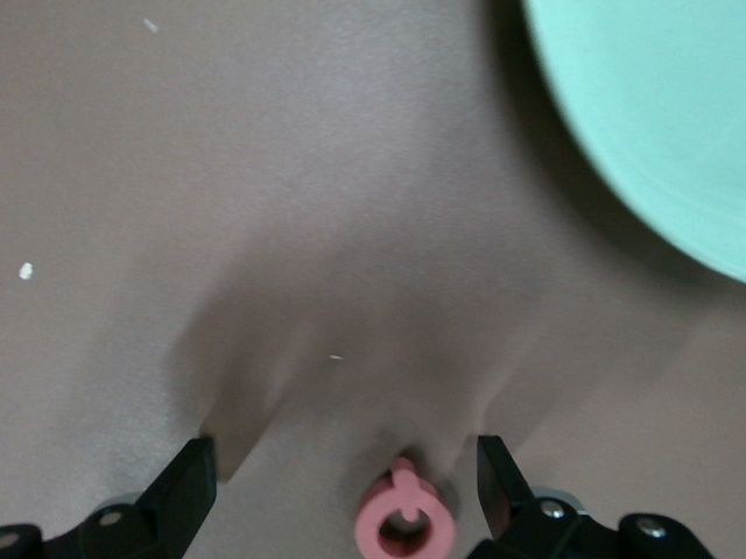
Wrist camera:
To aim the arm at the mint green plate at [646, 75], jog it 9 cm to the right and 12 cm up.
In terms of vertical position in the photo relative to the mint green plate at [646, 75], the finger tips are further down.
